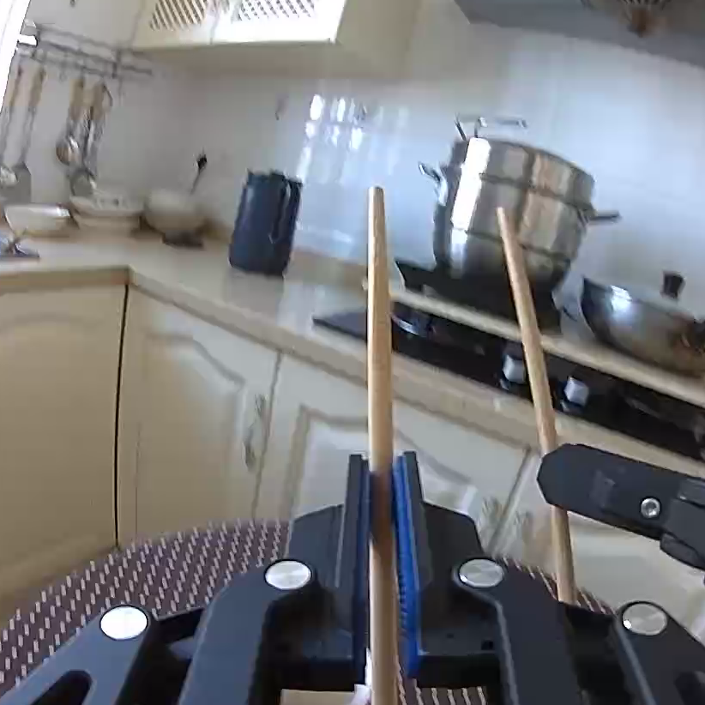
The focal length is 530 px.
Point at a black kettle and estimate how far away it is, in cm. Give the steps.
Location: (268, 206)
Opposite edges: (236, 216), (295, 228)
Size in pixels = √((295 − 236)² + (228 − 216)²) = 60 px
Real size ≈ 13.0 cm
Distance = focal length × real size / size in pixels = 530 × 13.0 / 60 = 114.8 cm
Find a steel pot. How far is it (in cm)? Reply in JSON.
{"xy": [630, 322], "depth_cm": 71.4}
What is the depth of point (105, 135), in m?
1.253
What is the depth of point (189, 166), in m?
1.464
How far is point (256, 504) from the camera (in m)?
0.842
